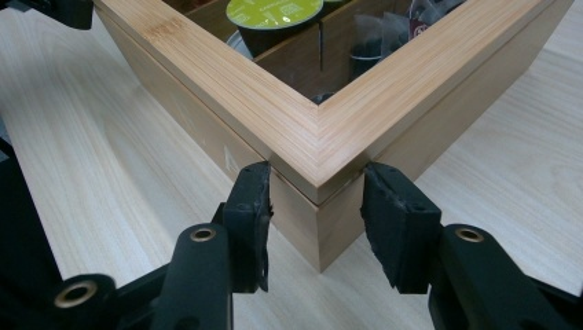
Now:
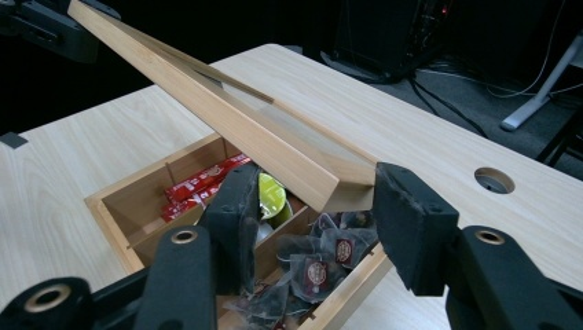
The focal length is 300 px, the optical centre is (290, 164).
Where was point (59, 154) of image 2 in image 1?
hidden
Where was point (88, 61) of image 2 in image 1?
moved
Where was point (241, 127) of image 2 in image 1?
moved
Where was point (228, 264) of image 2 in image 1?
on the gripper
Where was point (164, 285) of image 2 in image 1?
on the gripper
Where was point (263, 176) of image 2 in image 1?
out of view
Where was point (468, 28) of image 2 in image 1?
out of view
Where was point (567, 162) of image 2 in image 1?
out of view
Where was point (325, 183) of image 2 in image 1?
moved
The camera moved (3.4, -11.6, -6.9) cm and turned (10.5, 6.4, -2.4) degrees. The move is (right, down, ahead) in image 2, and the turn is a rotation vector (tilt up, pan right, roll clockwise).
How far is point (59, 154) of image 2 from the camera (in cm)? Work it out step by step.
In image 1: hidden, so can't triangulate
Depth ≈ 42.8 cm
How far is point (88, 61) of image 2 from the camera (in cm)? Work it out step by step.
In image 1: it moved, so can't triangulate
Depth ≈ 20.1 cm
